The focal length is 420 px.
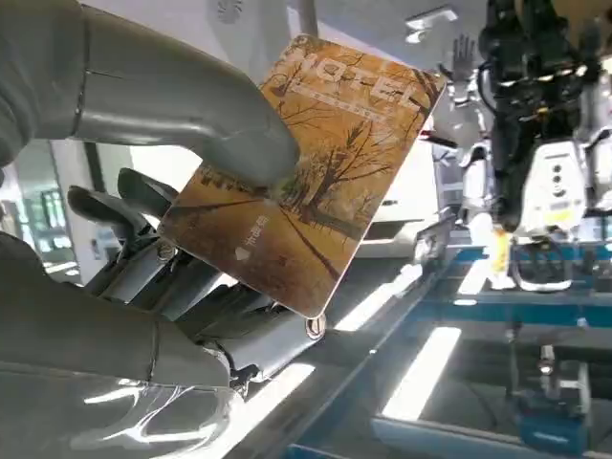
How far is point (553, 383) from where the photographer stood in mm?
1885

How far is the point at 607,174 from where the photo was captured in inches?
72.03

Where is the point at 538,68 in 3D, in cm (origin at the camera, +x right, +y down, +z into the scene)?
(94.6, -65.6, 172.0)

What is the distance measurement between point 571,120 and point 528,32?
0.411 metres

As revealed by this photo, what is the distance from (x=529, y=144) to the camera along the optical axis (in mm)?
1748

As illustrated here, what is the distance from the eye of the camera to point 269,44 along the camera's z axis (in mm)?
1250

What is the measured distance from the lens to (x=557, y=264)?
184.5 centimetres

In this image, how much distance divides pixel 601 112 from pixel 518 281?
2.571ft

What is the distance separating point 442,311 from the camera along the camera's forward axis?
4014 mm

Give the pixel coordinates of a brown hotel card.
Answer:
(313, 182)

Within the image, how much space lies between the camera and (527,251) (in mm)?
1878

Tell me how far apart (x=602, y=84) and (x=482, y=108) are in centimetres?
48.8

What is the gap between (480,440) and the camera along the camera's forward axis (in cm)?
214.0

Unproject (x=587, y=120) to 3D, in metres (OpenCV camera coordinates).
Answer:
(1.191, -0.460, 1.796)

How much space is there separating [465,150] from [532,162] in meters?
0.258
